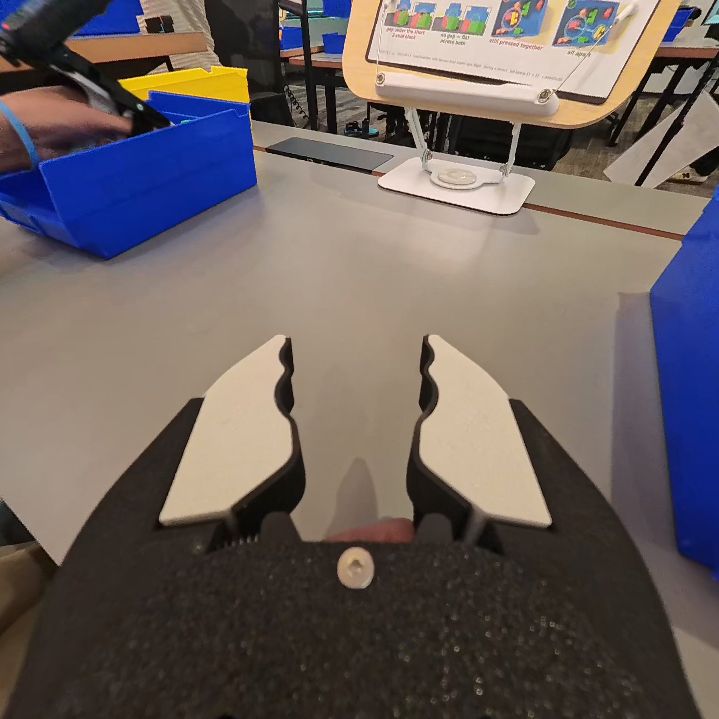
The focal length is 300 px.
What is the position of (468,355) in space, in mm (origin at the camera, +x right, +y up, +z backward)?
(93, 3, -256)

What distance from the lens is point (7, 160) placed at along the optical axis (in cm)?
31.1

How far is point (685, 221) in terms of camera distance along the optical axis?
0.411 metres

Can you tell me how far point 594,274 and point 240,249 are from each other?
40.8 cm

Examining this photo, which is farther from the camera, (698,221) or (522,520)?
(698,221)

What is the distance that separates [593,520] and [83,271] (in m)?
0.468

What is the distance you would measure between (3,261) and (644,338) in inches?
26.71

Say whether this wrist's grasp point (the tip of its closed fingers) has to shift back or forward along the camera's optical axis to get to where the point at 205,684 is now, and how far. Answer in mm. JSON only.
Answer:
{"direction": "back", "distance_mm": 105}

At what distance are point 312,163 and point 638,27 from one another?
0.455 m

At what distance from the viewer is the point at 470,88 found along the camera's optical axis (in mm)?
332

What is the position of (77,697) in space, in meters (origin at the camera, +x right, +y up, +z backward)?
(-0.035, -0.042, -0.037)

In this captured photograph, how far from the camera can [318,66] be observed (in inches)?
83.94

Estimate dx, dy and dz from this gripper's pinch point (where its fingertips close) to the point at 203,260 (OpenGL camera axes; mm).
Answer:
(-181, 106, -209)

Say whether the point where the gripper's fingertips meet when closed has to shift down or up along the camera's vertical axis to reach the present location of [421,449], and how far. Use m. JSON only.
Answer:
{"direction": "down", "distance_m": 0.032}

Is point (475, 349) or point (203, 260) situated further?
point (203, 260)

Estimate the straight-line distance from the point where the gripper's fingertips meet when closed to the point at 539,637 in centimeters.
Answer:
11.5

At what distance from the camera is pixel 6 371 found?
0.244 m

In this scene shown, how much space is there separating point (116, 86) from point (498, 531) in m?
0.538

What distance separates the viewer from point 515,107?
327mm

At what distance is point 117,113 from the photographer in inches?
14.61

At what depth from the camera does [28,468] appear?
0.634 ft

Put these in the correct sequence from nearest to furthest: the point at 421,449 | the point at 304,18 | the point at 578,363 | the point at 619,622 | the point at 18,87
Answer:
the point at 619,622, the point at 421,449, the point at 578,363, the point at 18,87, the point at 304,18

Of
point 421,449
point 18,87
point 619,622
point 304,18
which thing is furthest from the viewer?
point 304,18

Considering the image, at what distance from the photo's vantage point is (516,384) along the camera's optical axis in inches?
9.28

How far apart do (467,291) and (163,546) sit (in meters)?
0.316

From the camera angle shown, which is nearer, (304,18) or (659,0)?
(659,0)

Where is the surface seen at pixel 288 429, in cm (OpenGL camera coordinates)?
(-1.9, -1.8, -7.9)
